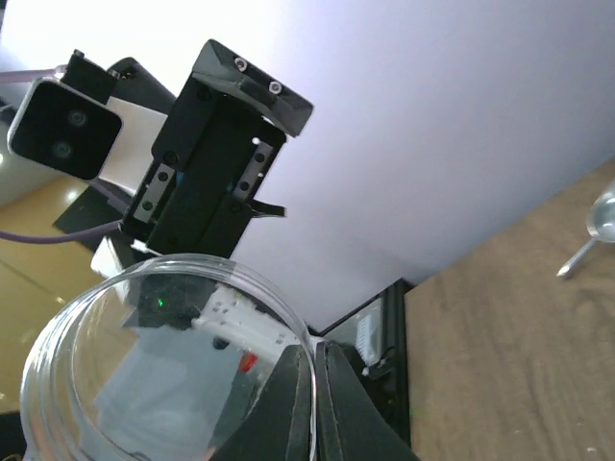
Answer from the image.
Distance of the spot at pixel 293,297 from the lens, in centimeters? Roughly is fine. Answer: 95 cm
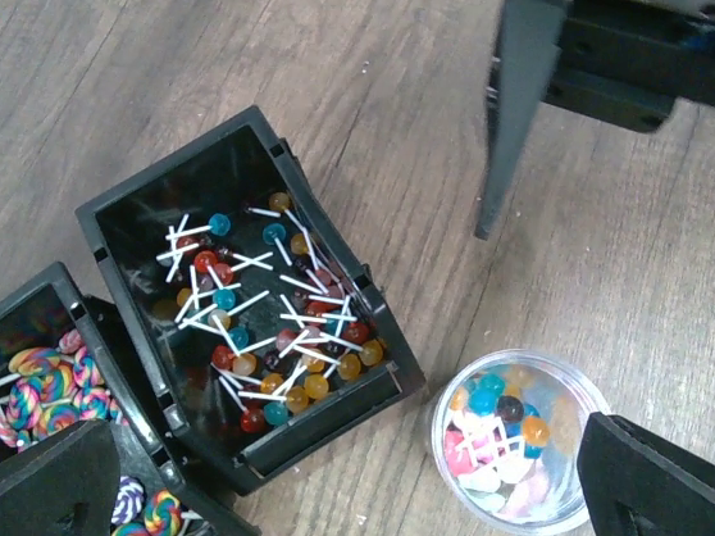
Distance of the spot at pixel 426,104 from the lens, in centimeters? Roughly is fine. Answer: 37 cm
